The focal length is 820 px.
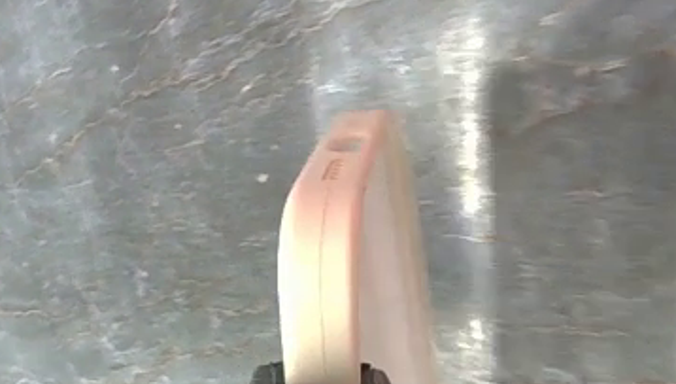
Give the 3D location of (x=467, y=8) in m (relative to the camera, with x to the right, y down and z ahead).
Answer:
(0.034, -0.047, 0.217)

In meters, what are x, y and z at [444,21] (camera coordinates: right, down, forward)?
(0.028, -0.044, 0.221)

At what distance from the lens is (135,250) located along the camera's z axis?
0.287 metres

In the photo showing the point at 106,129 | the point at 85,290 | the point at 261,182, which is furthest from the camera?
the point at 85,290

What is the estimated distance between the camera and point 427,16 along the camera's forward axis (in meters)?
0.223

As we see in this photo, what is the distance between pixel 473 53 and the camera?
0.219 meters

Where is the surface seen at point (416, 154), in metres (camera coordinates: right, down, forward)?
(0.022, -0.010, 0.232)

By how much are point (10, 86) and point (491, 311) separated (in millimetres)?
187

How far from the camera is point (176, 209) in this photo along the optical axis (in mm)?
275

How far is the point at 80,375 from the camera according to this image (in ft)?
1.033

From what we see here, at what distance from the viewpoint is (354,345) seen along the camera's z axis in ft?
0.397

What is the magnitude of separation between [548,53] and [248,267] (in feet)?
0.382

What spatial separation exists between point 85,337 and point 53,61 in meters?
0.103

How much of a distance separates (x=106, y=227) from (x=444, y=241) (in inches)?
4.96

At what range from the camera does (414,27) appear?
225 millimetres

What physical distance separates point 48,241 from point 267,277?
95mm

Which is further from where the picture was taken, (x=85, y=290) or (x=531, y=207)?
(x=85, y=290)

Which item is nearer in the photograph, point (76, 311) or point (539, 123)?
point (539, 123)

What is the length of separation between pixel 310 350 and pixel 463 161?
117 millimetres

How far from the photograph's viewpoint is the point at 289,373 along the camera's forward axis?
123mm

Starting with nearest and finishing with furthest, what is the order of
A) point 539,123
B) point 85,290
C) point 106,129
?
point 539,123
point 106,129
point 85,290

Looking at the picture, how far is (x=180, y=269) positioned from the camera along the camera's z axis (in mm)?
279
